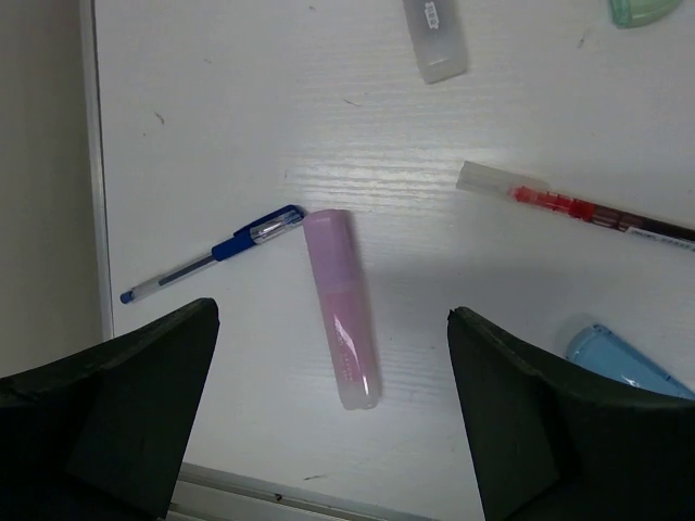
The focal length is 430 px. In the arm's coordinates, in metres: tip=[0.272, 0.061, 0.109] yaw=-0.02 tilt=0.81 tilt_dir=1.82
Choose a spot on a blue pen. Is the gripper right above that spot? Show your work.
Blue pen: pixel (283, 219)
Going straight down, the gripper lands at: (385, 275)
Error right in the image: about -0.059 m
Error up in the image: about 0.031 m
Image right, in the arm's axes = (cos(yaw), sin(yaw)) = (cos(-0.02), sin(-0.02)) = (1.000, -0.020)
Image up, in the arm's axes = (-sin(yaw), cos(yaw)) = (0.020, 1.000)
Move = error right * image right + error up * image up = -0.059 * (1.000, -0.020) + 0.031 * (0.020, 1.000) = (-0.058, 0.032) m
New position = tip + move = (0.272, 0.061) + (-0.058, 0.032) = (0.214, 0.093) m
Length of the move = sqrt((-0.058)^2 + 0.032^2) = 0.066 m
Lined up (within 0.02 m)? 0.066 >= 0.02, so no
